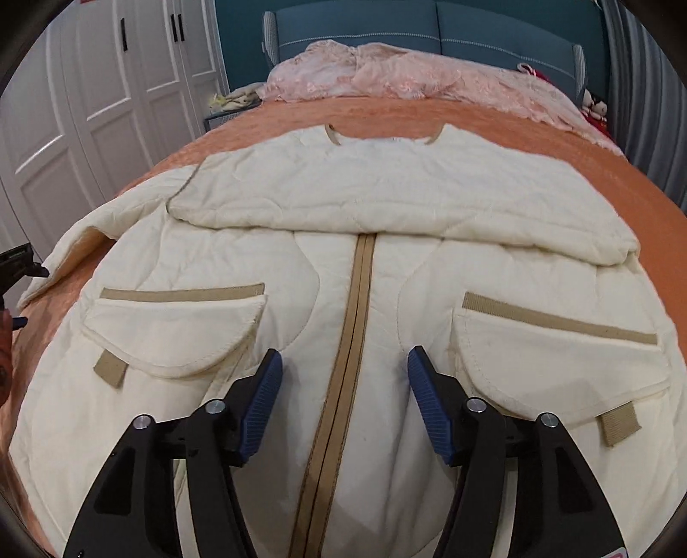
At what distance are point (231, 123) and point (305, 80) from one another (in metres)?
0.405

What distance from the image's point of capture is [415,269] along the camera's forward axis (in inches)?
6.18

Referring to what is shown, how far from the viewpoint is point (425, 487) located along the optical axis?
0.080m

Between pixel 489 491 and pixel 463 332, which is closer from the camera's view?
pixel 489 491

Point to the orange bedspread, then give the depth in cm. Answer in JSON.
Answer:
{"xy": [430, 113], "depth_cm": 54.2}

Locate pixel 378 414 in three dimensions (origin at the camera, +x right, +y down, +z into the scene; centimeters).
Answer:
(1.3, 5.4, 10.4)

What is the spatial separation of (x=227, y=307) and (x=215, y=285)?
29 mm

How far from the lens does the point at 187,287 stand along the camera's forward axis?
15.8 centimetres

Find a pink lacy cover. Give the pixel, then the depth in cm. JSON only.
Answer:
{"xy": [387, 73], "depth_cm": 75.7}

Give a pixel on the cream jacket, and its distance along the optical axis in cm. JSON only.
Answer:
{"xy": [344, 266], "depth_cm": 16.6}

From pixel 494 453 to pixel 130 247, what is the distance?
311 millimetres

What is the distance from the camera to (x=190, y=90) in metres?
1.010

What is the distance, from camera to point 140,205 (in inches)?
9.24

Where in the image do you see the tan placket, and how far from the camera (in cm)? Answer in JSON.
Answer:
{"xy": [357, 301], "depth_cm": 14.5}

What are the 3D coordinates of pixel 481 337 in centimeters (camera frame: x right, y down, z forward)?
(6.3, 2.3, 11.1)

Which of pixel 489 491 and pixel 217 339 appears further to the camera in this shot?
pixel 217 339

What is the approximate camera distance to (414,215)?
0.566 ft

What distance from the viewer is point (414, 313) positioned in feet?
0.447

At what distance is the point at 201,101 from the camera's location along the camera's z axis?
1132mm

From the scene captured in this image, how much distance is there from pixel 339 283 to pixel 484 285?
86mm
